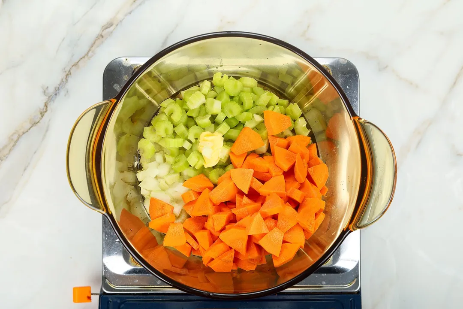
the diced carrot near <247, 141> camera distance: 17.0 in
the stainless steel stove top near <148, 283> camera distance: 18.6 in
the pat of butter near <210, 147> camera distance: 17.2 in
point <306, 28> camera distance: 20.6 in
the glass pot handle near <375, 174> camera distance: 16.0 in
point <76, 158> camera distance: 15.7 in
